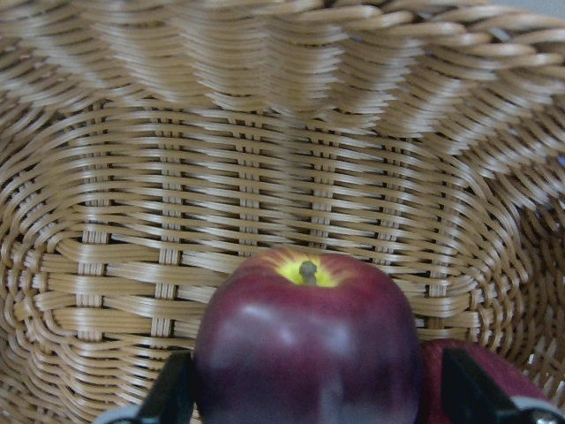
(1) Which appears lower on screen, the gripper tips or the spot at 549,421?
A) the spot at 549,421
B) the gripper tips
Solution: A)
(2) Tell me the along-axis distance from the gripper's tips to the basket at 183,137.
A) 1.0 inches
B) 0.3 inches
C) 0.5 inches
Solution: A)
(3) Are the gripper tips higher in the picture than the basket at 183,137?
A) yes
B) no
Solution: B)
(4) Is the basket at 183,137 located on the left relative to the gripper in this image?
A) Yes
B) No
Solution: A)
